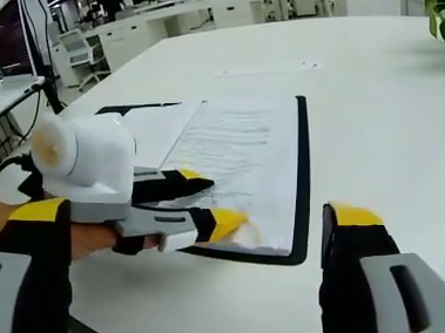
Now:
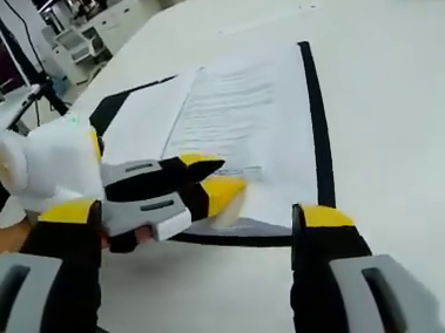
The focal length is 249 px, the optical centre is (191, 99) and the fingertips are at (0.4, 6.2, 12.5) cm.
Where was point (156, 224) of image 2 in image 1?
[167, 235]
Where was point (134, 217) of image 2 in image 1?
[147, 224]
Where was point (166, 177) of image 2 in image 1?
[167, 188]
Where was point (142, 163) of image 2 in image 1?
[148, 170]
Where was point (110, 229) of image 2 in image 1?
[124, 230]
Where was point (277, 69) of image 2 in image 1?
[274, 117]
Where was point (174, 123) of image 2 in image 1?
[173, 145]
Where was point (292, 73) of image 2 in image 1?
[287, 122]
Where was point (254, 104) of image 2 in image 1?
[249, 143]
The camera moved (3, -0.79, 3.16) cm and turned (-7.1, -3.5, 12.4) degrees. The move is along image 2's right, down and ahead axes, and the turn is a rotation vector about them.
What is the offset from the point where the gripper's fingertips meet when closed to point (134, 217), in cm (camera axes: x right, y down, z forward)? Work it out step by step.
In image 1: (147, 224)
Lens distortion: too large to triangulate
Depth ≈ 16.4 cm
Right of the camera ≈ -4.2 cm
Down from the camera ≈ 8.6 cm
From the fingertips = (right, down, depth) - fingertips = (-4.2, 8.6, 16.4) - (0.4, 6.2, 12.5) = (-4.6, 2.4, 3.9) cm
Would the fingertips close on that exact spot? no
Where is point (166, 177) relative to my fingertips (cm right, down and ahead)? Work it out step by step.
In image 1: (167, 188)
Lens distortion: small
Corrected for the turn = (167, 188) rotated by (7.1, 3.5, -12.4) degrees = (198, 156)
Parallax in x = 198 - 166 = 32 px
Pixels from centre = 198 - 191 = 7 px
Depth = (focal length × move right - pixels from centre × move ahead) / parallax = (249 × 3 - 7 × 3.16) / 32 = (747 - 22.12) / 32 = 724.88 / 32 = 22.7 cm
Right of the camera ≈ -2.4 cm
Down from the camera ≈ 7.4 cm
From the fingertips = (right, down, depth) - fingertips = (-2.4, 7.4, 22.7) - (0.4, 6.2, 12.5) = (-2.8, 1.2, 10.2) cm
Would the fingertips close on that exact spot? no
